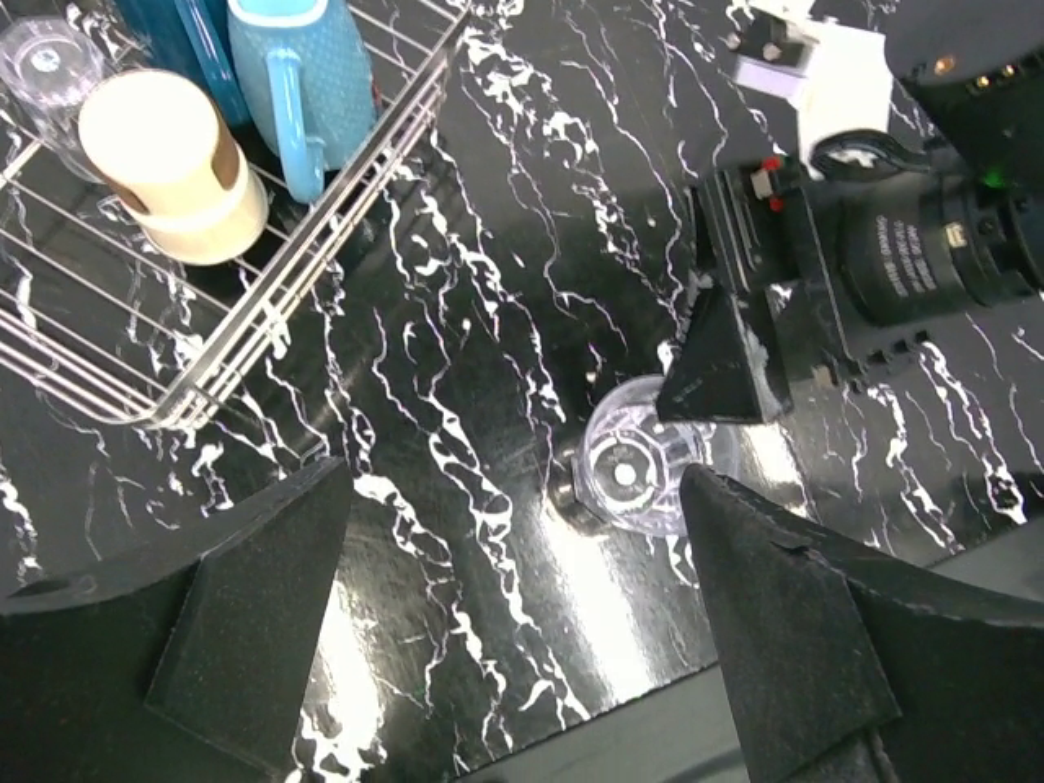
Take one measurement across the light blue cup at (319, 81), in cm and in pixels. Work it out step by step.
Actual size: about 7.4 cm
Edges: (251, 109), (369, 61)
Size in pixels = sqrt((369 - 251)^2 + (109 - 61)^2) = 127 px
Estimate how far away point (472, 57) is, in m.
0.47
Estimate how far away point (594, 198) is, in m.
0.46
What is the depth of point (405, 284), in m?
0.43
